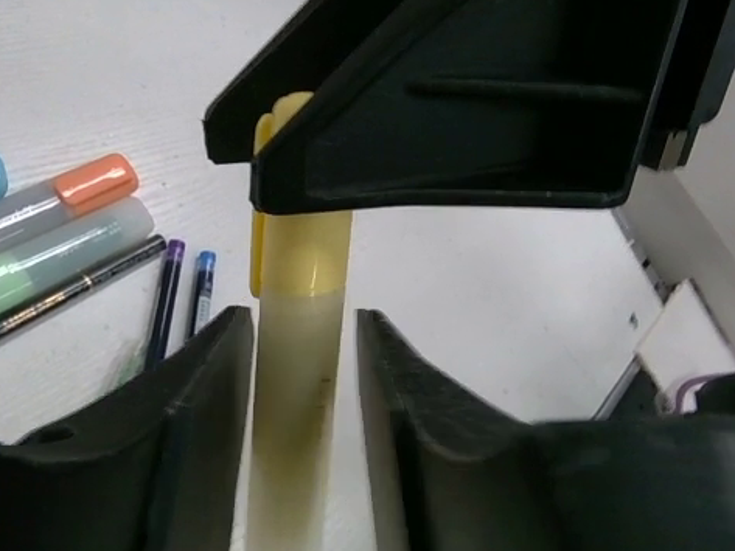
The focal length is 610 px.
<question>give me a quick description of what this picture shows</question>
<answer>A black gripper is holding a translucent marker with a yellow cap over a white surface, with several other pens and markers lying to the left.</answer>
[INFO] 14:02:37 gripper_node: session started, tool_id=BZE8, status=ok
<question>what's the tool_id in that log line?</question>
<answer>The tool_id is BZE8.</answer>
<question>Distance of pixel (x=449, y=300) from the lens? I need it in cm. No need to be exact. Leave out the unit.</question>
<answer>46</answer>
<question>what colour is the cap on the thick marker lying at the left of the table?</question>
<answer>It's orange.</answer>
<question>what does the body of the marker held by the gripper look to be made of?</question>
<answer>It looks like translucent plastic.</answer>
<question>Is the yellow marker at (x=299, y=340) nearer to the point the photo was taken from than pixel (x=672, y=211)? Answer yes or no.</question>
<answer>yes</answer>
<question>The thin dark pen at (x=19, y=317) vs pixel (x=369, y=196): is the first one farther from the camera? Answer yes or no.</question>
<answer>yes</answer>
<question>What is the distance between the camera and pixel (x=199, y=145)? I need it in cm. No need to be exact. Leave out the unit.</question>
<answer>36</answer>
